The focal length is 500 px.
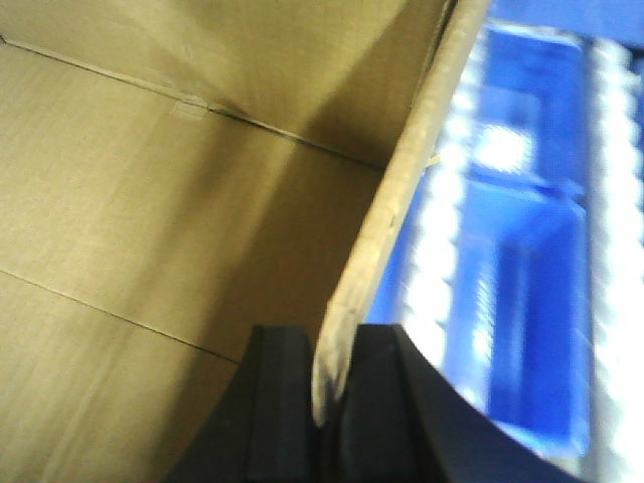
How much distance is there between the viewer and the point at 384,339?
10.5cm

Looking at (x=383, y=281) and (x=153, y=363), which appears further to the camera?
(x=383, y=281)

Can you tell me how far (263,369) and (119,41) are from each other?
28.6 centimetres

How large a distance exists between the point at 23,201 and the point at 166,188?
0.288ft

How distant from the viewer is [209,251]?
304 millimetres

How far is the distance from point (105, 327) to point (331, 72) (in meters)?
0.19

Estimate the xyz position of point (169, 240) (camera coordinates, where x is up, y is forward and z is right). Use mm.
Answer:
(-10, 305, -92)

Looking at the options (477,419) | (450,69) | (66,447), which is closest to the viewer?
(477,419)

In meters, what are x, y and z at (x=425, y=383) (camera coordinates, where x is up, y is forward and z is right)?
(-0.028, 0.089, 0.019)

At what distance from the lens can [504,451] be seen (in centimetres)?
7.2

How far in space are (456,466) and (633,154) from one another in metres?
0.47

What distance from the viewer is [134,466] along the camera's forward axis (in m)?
0.26

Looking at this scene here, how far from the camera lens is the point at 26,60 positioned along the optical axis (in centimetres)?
35.9

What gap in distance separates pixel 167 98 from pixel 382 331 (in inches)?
11.48

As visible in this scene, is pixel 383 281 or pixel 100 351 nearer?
pixel 100 351

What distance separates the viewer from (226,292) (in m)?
0.29

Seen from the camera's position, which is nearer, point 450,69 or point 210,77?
point 450,69

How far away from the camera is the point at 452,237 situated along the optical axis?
1.329 ft

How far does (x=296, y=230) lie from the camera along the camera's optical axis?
312 millimetres

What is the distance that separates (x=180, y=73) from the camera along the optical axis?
325 mm

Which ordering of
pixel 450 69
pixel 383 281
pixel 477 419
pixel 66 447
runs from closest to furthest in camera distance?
pixel 477 419, pixel 450 69, pixel 66 447, pixel 383 281

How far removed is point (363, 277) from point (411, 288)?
256 mm

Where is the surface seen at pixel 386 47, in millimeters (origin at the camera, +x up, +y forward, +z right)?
(87, 247, 33)
